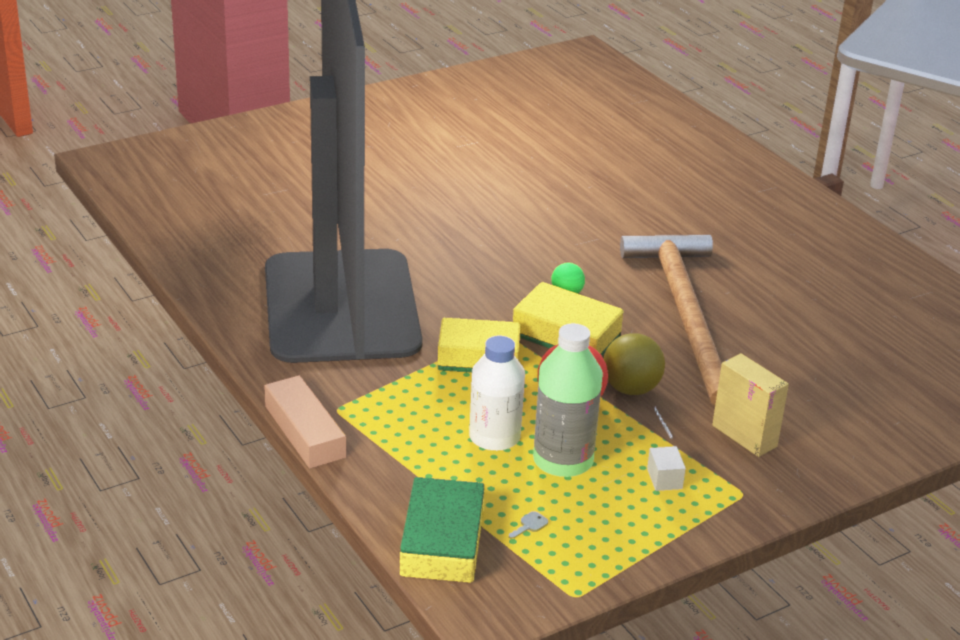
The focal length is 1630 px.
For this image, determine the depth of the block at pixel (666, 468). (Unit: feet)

5.3

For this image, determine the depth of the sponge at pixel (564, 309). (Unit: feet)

6.0

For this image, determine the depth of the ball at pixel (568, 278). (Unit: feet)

6.2

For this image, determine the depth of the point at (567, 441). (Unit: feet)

5.3

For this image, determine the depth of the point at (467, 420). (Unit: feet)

5.6

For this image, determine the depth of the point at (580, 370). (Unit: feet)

5.2

